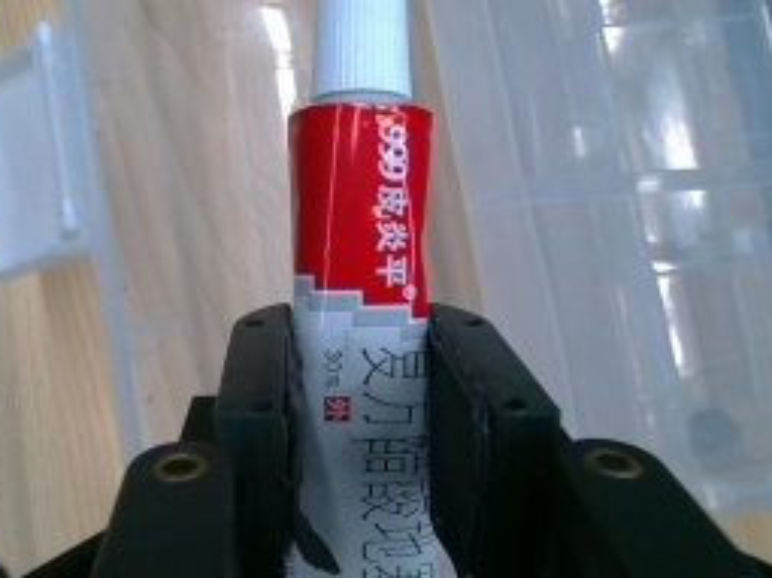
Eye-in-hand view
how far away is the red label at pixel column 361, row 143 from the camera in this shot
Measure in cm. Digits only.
9.3
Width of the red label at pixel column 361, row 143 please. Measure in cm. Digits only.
1.8
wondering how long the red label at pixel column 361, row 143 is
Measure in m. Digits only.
0.026
